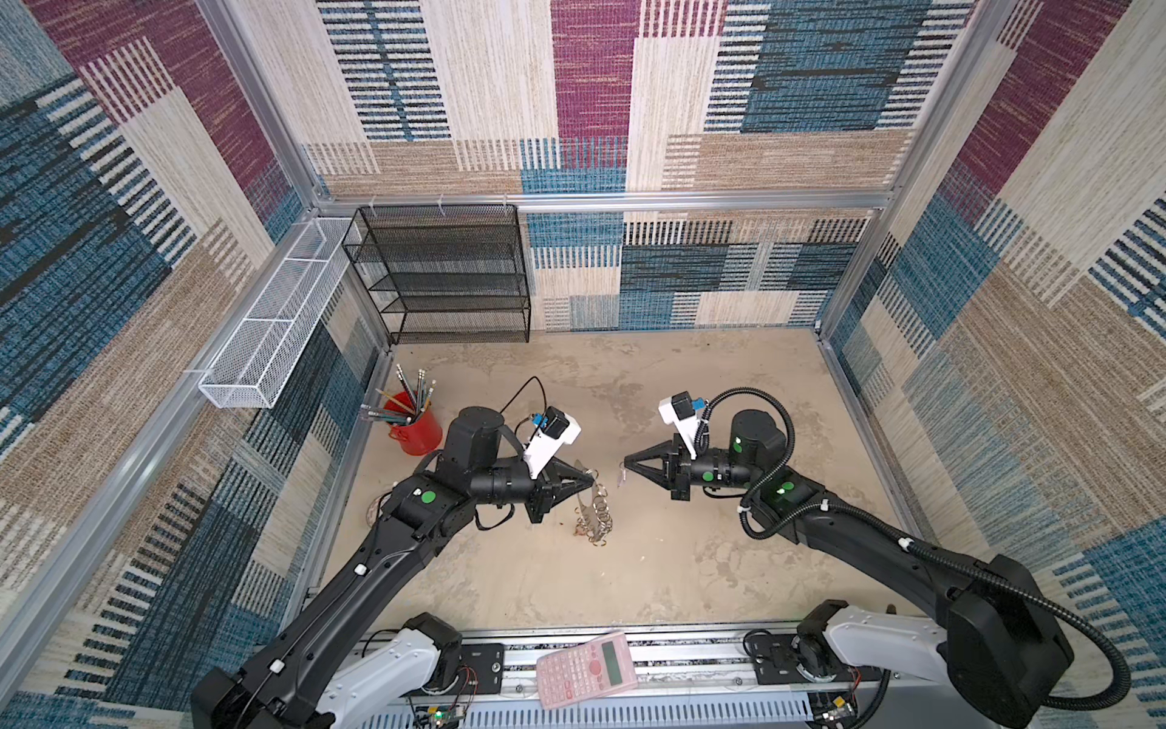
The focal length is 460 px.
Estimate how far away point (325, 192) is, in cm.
94.0
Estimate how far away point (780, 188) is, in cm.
96.2
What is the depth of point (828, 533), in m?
0.551
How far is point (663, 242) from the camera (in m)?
1.066
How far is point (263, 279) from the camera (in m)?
0.788
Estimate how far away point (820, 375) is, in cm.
114.3
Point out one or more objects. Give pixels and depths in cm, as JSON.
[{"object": "black wire mesh shelf", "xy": [458, 273], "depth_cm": 111.5}, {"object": "pink calculator", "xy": [602, 667], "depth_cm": 73.9}, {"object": "red pencil cup", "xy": [416, 432], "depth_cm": 93.8}, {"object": "white wire mesh basket", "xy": [247, 369], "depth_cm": 71.3}]
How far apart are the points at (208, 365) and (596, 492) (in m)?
0.583
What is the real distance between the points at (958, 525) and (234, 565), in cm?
124.3
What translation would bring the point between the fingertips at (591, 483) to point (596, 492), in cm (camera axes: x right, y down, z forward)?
0.7, 1.1, -1.0
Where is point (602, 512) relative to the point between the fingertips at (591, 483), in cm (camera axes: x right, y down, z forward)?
1.6, 4.3, -0.2
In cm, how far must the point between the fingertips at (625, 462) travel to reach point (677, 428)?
10.7
